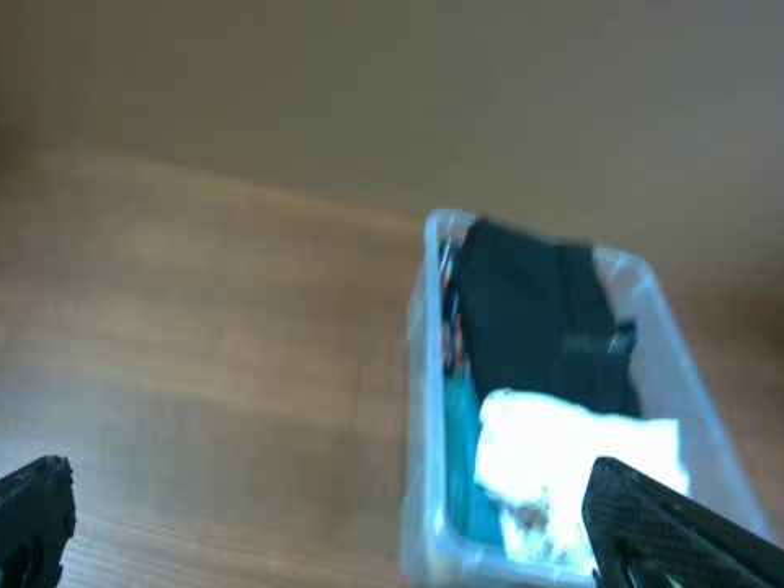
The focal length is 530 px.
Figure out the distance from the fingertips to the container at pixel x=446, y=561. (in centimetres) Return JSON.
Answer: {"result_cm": 31.9}
